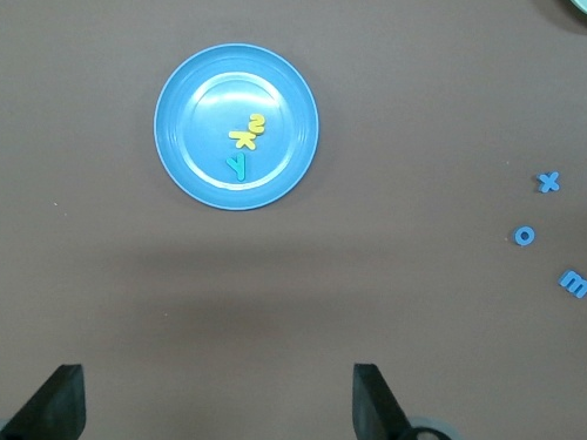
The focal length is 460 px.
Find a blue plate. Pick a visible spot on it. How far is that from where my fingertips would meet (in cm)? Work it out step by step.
Where the fingertips would meet: at (220, 374), depth ≈ 16.4 cm
Blue plate: at (236, 117), depth ≈ 56.1 cm
Ahead = object depth - fingertip depth = 56.1 - 16.4 = 39.7 cm
Right of the fingertips ≈ -0.5 cm
Down from the fingertips ≈ -16.6 cm
Straight-line distance = √(ahead² + right² + down²) = √(39.7² + (-0.5)² + (-16.6)²) = 43.0 cm
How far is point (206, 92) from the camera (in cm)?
55.6
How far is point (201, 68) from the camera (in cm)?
54.7
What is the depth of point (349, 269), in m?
0.594
